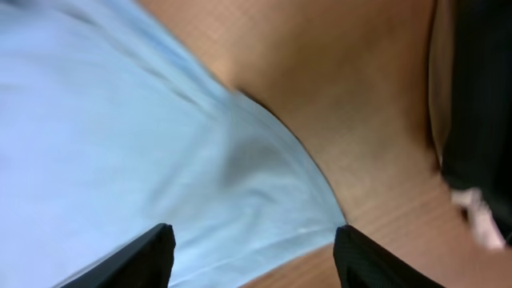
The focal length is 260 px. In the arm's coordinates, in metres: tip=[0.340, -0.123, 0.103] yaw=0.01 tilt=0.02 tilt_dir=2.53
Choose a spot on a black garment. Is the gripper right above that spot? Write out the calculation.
Black garment: at (477, 153)
Spot straight below the gripper: (257, 129)
Offset right in the picture ≈ 0.119 m
Offset up in the picture ≈ 0.010 m, ignoring height (the point only appears below the landing spot because of the viewpoint)
Picture right, in the arm's axes = (cos(yaw), sin(yaw)) = (cos(0.01), sin(0.01)) = (1.000, 0.010)
Picture up, in the arm's axes = (-sin(yaw), cos(yaw)) = (-0.010, 1.000)
Move = offset right × picture right + offset up × picture up = 0.119 × (1.000, 0.010) + 0.010 × (-0.010, 1.000) = (0.119, 0.011) m
Target = tip + move = (0.340, -0.123) + (0.119, 0.011) = (0.459, -0.112) m
Distance to move = √(0.119² + 0.011²) = 0.120 m
Lined up (within 0.02 m)? 0.120 ≥ 0.02, so no
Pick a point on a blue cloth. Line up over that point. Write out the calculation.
Blue cloth: at (139, 149)
Spot straight below the gripper: (257, 129)
Offset right in the picture ≈ -0.094 m
Offset up in the picture ≈ -0.018 m
Picture right, in the arm's axes = (cos(yaw), sin(yaw)) = (cos(0.01), sin(0.01)) = (1.000, 0.010)
Picture up, in the arm's axes = (-sin(yaw), cos(yaw)) = (-0.010, 1.000)
Move = offset right × picture right + offset up × picture up = -0.094 × (1.000, 0.010) + (-0.018) × (-0.010, 1.000) = (-0.094, -0.019) m
Target = tip + move = (0.340, -0.123) + (-0.094, -0.019) = (0.246, -0.142) m
Distance to move = √((-0.094)² + (-0.019)²) = 0.096 m
Already lined up (within 0.02 m)? 0.096 ≥ 0.02, so no
